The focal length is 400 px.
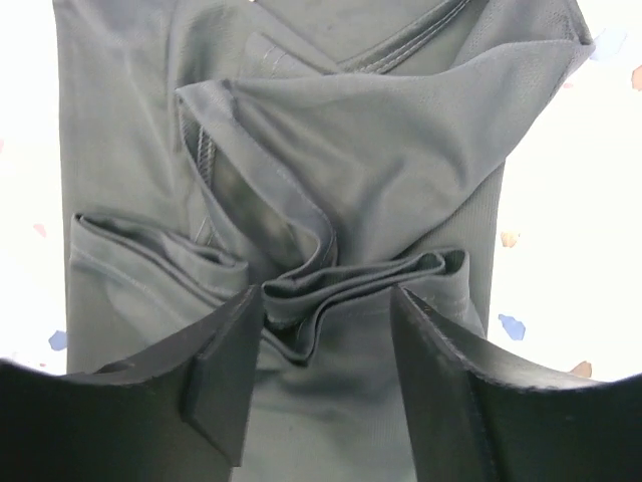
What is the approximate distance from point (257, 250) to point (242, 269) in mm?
11

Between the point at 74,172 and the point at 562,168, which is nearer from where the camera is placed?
the point at 562,168

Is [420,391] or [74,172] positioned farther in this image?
[74,172]

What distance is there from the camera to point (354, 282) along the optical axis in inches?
6.89

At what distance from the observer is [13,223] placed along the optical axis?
8.81 inches

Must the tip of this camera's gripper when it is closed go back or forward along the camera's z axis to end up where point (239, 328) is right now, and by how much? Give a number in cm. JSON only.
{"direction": "back", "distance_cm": 3.9}

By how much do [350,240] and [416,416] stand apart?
0.09m

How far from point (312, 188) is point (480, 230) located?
0.251ft

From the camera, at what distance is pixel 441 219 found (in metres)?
0.17

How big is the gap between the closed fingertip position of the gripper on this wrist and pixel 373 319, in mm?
42

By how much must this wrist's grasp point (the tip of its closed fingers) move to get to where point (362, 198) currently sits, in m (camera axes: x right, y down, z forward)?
(0.016, -0.039, 0.024)

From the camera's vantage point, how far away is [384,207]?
169 millimetres

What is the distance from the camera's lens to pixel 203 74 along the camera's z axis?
0.19m

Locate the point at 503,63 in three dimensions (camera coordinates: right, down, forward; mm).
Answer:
(66, -69, 147)

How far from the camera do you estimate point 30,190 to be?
0.22m

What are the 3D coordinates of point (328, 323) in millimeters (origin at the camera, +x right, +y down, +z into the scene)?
(0, 35, 182)

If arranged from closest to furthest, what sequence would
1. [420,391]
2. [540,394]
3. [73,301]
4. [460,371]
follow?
[540,394] < [460,371] < [420,391] < [73,301]

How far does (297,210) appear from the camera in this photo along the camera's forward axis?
17.1 centimetres

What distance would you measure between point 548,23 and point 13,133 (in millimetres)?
273

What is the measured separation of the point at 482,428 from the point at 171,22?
0.712ft

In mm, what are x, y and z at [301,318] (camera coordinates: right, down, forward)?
(-13, 33, 184)

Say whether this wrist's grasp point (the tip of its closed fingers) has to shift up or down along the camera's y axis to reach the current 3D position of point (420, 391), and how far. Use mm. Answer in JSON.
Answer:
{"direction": "down", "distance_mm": 19}

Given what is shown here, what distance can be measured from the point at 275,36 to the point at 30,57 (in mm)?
136

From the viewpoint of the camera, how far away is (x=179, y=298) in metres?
0.19

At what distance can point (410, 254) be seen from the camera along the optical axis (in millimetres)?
175

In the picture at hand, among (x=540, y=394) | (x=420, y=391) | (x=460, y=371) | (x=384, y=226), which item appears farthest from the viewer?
(x=384, y=226)

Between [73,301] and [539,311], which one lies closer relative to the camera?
[539,311]
